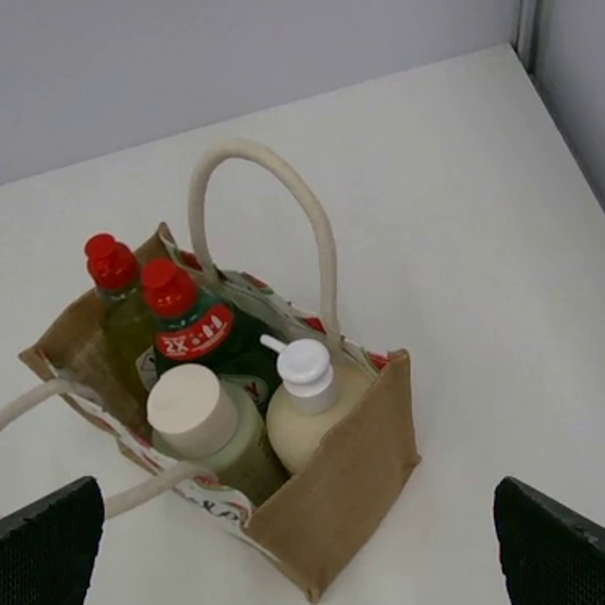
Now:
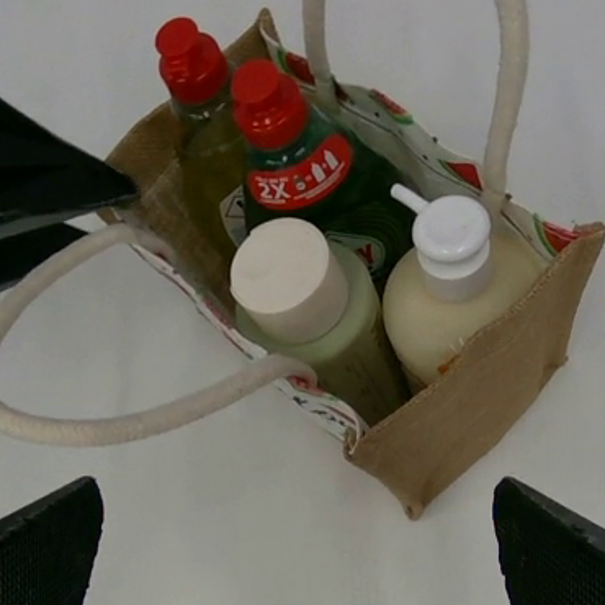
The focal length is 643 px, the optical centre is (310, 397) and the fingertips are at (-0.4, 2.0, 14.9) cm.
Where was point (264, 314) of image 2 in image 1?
[173, 434]
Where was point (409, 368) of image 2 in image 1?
[290, 470]
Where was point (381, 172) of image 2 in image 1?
[255, 328]
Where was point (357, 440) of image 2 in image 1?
[249, 516]
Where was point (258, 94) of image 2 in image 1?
[161, 280]
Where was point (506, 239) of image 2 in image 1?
[348, 367]
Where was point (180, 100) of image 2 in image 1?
[103, 288]
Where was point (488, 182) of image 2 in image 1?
[328, 328]
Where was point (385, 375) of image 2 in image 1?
[274, 480]
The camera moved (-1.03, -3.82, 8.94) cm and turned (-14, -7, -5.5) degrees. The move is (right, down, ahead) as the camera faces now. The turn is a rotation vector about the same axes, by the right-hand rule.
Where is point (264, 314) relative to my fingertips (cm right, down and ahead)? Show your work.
Same point in image 1: (173, 434)
Lens distortion: small
Without the rotation = (173, 434) rotated by (14, 7, 5.5) degrees = (257, 267)
Parallax in y = 267 - 314 = -47 px
Pixels from centre = 267 - 397 = -130 px
Depth = (focal length * move down - pixels from centre * move ahead) / parallax = (643 * (-3.82) - (-130) * 8.94) / (-47) = (-2456.26 - (-1162.2)) / (-47) = -1294.06 / (-47) = 27.5 cm
Right of the camera = (x - centre x) * depth / focal length = (264 - 310) * 27.5 / 643 = -2.0 cm
Down from the camera = (y - centre y) * depth / focal length = (314 - 397) * 27.5 / 643 = -3.5 cm
From the fingertips = (right, down, depth) - fingertips = (-2.0, -3.5, 27.5) - (-0.4, 2.0, 14.9) = (-1.6, -5.5, 12.6) cm
Between the fingers? no
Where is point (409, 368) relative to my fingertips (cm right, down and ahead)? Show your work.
Same point in image 1: (290, 470)
Lens distortion: small
Without the rotation = (290, 470) rotated by (14, 7, 5.5) degrees = (370, 314)
Parallax in y = 314 - 368 = -54 px
Pixels from centre = 314 - 397 = -83 px
Depth = (focal length * move down - pixels from centre * move ahead) / parallax = (643 * (-3.82) - (-83) * 8.94) / (-54) = (-2456.26 - (-742.02)) / (-54) = -1714.24 / (-54) = 31.7 cm
Right of the camera = (x - centre x) * depth / focal length = (409 - 310) * 31.7 / 643 = 4.9 cm
Down from the camera = (y - centre y) * depth / focal length = (368 - 397) * 31.7 / 643 = -1.4 cm
From the fingertips = (right, down, depth) - fingertips = (4.9, -1.4, 31.7) - (-0.4, 2.0, 14.9) = (5.3, -3.4, 16.8) cm
Between the fingers? no
